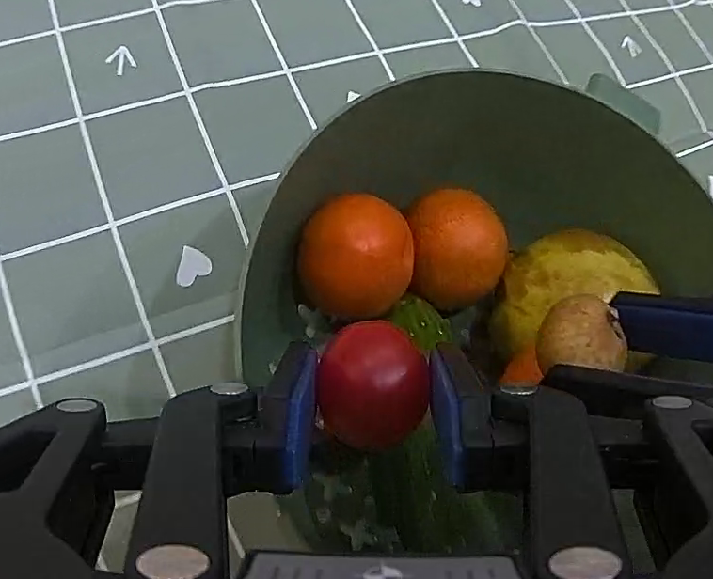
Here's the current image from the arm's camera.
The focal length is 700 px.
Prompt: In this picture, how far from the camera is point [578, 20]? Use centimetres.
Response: I'd estimate 36.7 cm.

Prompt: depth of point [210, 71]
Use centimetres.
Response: It's about 28.7 cm away.

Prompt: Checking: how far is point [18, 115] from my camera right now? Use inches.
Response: About 10.0 in.

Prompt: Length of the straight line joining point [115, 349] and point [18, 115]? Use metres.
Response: Around 0.105 m.

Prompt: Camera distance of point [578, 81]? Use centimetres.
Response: It's roughly 34.8 cm from the lens.

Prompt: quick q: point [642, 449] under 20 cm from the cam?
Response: yes

